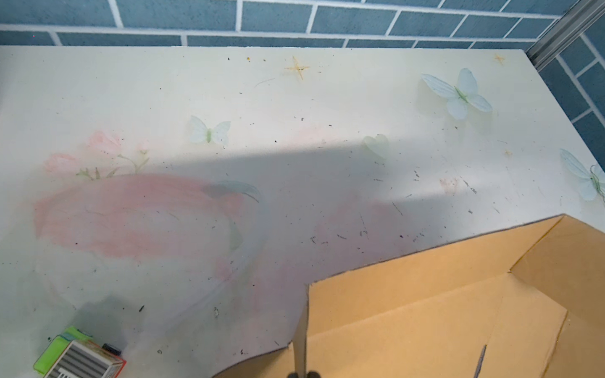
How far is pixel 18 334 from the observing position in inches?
7.45

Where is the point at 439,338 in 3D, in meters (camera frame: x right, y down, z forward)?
(0.085, 0.088, 0.168)

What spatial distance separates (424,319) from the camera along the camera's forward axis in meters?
0.159

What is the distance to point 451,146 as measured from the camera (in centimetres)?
39.1

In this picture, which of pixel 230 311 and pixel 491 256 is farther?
pixel 230 311

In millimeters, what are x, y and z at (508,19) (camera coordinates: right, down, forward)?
(339, -257, 500)

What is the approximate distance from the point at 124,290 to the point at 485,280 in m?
0.261

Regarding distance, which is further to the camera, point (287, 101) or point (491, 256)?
point (287, 101)

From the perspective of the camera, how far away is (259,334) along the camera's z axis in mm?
228

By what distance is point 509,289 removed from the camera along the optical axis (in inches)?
6.96

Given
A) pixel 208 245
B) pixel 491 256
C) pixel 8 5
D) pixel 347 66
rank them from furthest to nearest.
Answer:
pixel 347 66
pixel 8 5
pixel 208 245
pixel 491 256

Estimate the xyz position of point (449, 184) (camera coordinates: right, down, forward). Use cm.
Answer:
(18.5, -0.3, 36.0)

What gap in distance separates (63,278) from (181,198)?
0.105 meters

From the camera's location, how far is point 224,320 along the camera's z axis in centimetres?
22.6

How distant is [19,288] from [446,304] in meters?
0.299

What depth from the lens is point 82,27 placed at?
1.025ft

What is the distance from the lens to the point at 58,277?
0.694 ft

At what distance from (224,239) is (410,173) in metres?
0.233

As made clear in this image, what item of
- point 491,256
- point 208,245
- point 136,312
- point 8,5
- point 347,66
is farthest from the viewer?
point 347,66

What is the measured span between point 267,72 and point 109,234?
0.242m

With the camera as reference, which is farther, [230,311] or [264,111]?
[264,111]

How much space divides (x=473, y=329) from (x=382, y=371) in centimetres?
7.0

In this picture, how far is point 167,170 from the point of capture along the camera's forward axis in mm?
274
